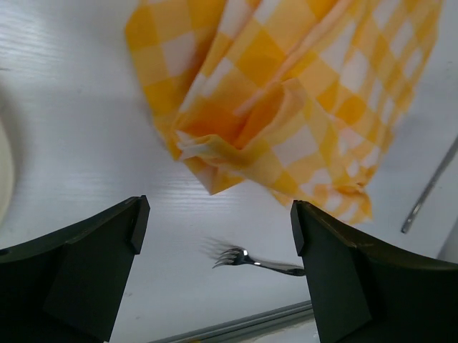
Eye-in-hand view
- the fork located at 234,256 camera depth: 35.0 cm.
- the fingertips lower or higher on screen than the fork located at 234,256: Higher.
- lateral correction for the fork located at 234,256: Right: 1.2 cm.
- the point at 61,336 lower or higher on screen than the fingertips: Lower.
